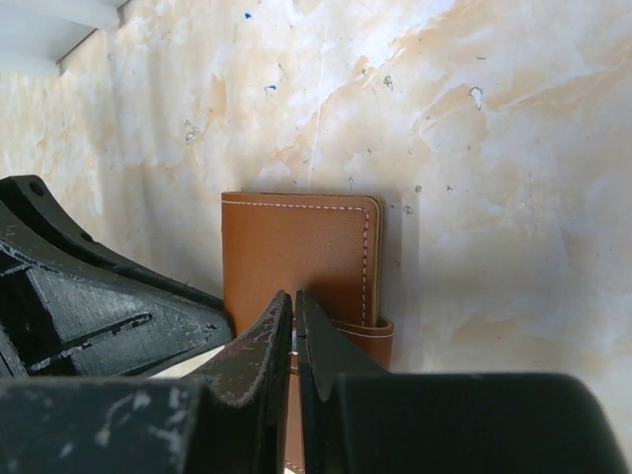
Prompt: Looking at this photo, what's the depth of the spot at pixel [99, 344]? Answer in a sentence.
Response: The z-distance from the camera to the spot at pixel [99, 344] is 173 millimeters.

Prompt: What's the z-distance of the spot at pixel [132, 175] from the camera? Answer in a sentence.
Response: Looking through the camera, the spot at pixel [132, 175] is about 249 millimeters away.

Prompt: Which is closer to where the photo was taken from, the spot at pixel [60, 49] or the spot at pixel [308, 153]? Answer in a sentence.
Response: Looking at the spot at pixel [60, 49] and the spot at pixel [308, 153], the camera sits closer to the spot at pixel [308, 153].

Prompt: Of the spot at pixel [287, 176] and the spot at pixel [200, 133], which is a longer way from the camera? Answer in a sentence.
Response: Of the spot at pixel [287, 176] and the spot at pixel [200, 133], the camera is farther from the spot at pixel [200, 133].

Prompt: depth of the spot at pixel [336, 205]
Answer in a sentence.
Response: In this image, the depth of the spot at pixel [336, 205] is roughly 146 millimeters.

